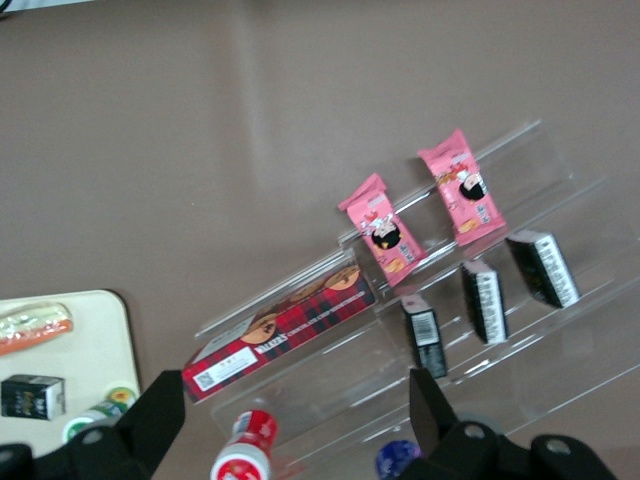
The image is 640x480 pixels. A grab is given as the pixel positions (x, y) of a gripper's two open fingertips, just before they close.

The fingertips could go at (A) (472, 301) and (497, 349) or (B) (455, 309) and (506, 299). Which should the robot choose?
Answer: B

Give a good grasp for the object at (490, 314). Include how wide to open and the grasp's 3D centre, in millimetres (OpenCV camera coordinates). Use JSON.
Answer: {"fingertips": [[455, 327], [503, 267]], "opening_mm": 80, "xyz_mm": [161, 60, 399]}

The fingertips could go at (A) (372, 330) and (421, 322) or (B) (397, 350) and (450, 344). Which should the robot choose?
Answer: B

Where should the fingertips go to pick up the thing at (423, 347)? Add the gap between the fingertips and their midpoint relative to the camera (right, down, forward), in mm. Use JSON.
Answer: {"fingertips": [[396, 339], [445, 328]], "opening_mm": 52, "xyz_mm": [102, 98, 406]}

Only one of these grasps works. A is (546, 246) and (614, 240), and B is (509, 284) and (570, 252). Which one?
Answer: B

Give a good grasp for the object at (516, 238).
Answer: [[499, 255], [577, 272]]

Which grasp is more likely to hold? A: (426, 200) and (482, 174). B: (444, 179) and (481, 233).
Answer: A

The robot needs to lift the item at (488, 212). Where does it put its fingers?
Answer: [[423, 200], [488, 178]]

